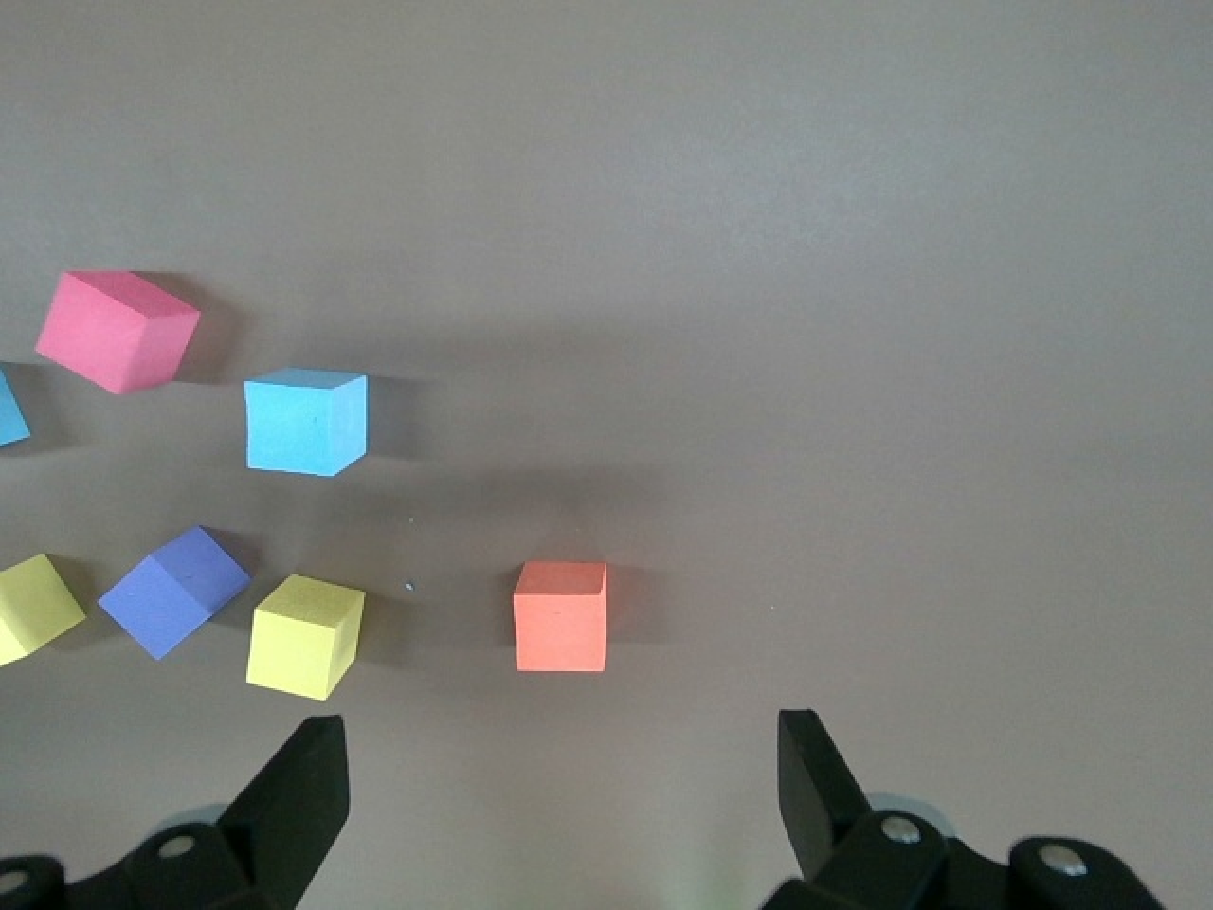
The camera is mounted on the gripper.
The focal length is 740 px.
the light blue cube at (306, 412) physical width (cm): 7.6
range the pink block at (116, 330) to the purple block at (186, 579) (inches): 7.0
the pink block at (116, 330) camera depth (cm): 47.1
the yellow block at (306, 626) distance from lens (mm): 520
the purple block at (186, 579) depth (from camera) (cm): 52.4
